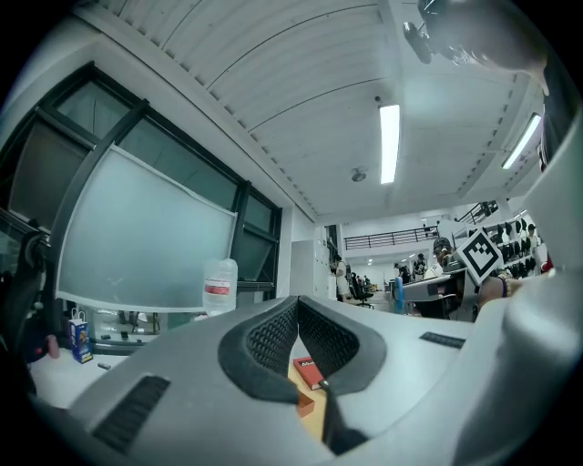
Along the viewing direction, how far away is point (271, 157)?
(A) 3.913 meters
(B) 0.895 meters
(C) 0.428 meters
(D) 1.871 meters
D
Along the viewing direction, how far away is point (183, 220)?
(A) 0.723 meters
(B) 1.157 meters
B
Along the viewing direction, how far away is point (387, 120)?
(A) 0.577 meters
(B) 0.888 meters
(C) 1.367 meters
B
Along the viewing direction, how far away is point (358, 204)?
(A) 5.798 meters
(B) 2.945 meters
B
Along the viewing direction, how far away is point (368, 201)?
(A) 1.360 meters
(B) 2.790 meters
B
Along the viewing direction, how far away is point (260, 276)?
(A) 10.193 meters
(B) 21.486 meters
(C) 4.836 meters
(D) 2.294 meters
D
